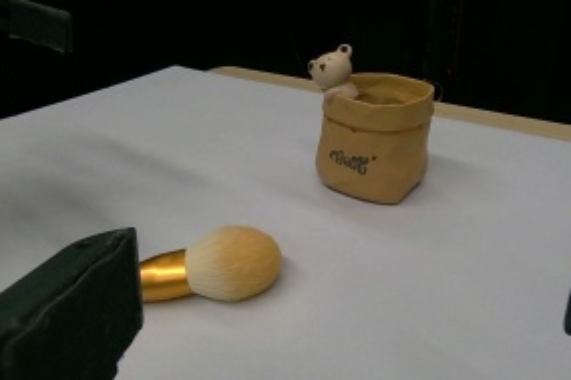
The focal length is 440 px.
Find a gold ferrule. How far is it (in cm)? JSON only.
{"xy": [163, 268], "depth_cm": 24.4}
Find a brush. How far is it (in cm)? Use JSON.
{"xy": [226, 268], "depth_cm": 23.5}
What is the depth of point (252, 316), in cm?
23.8
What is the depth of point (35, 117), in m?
0.546
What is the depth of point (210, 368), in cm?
21.1
